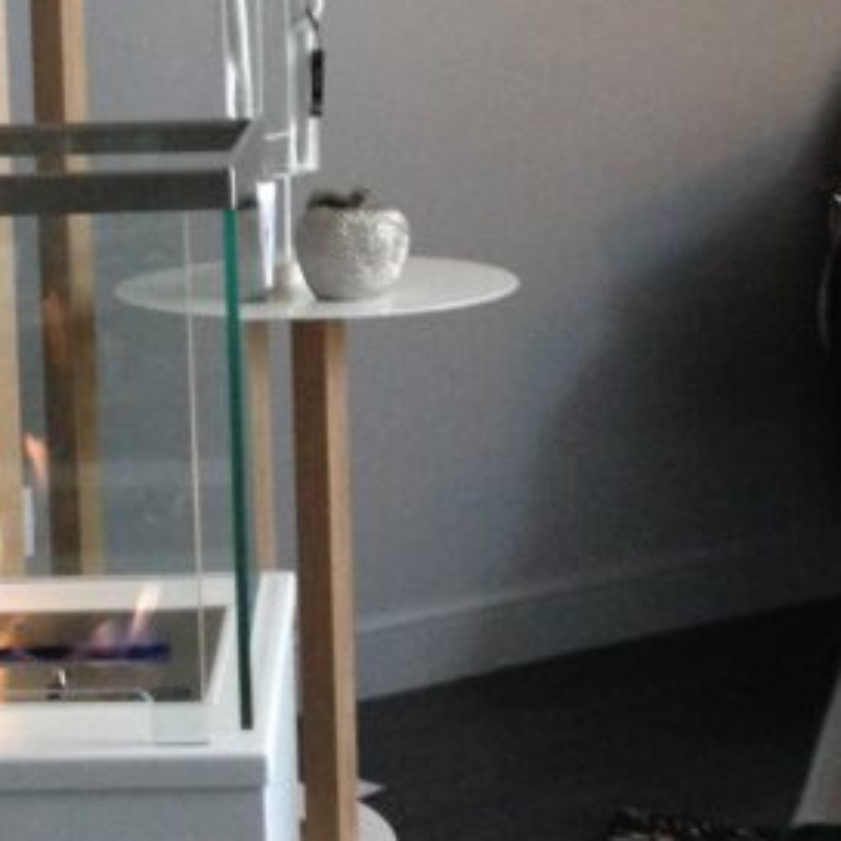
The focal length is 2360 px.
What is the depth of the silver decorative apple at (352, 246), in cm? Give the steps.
Endpoints: (294, 245), (411, 245)
Actual size ≈ 11.8 cm
Size in pixels = 411 − 294 = 117 px
Distance from the camera = focal length × actual size ÷ size in pixels = 2360 × 11.8 ÷ 117 = 238.0 cm
